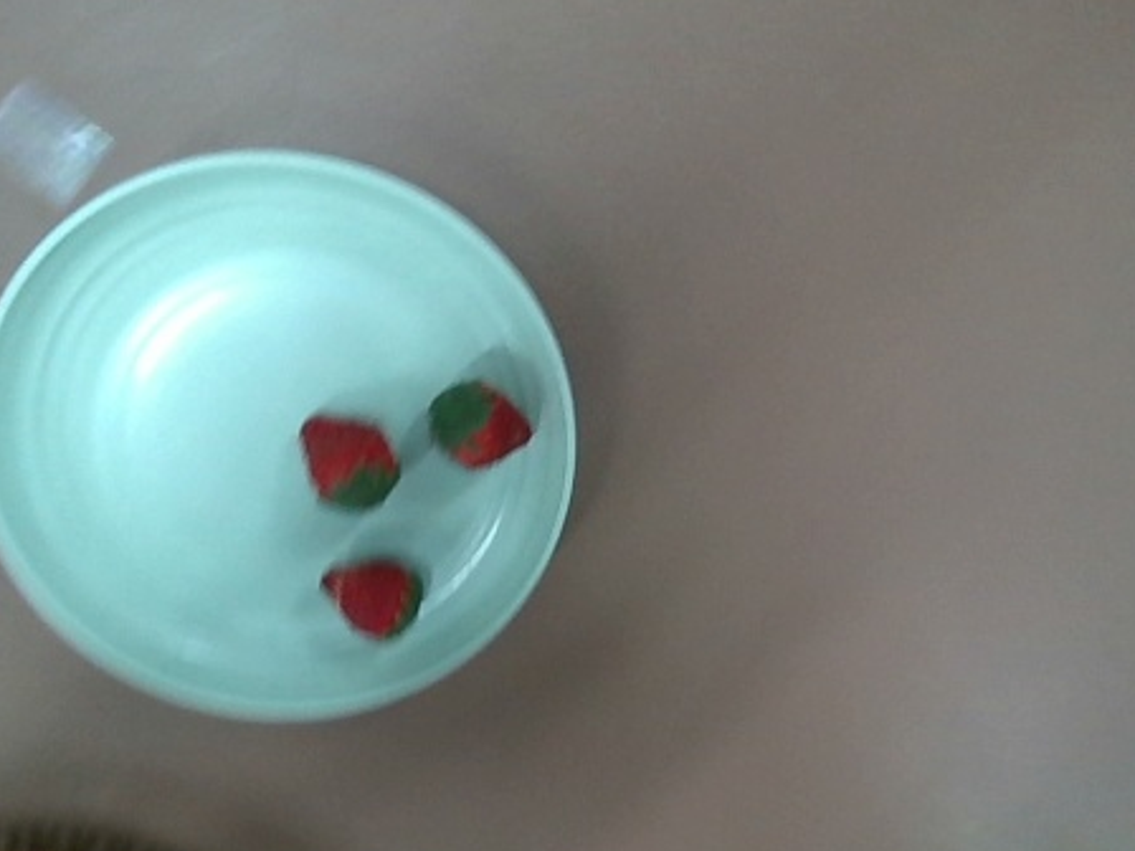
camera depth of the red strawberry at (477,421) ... 35 cm
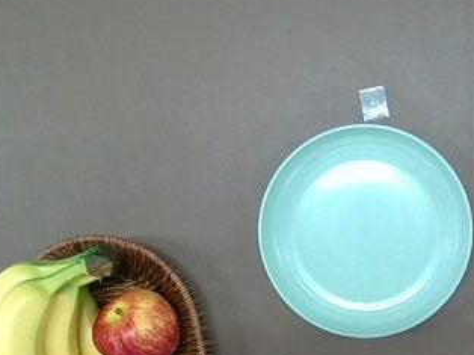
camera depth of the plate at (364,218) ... 56 cm
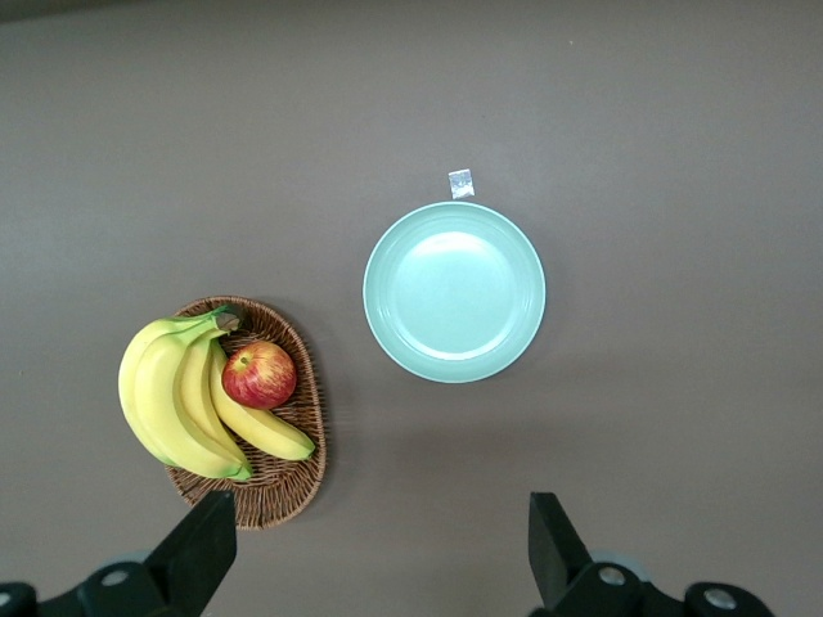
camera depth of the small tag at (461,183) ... 55 cm
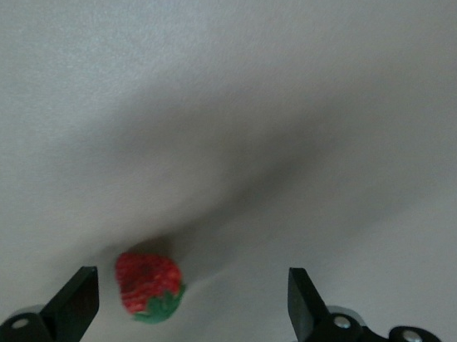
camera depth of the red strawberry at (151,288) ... 15 cm
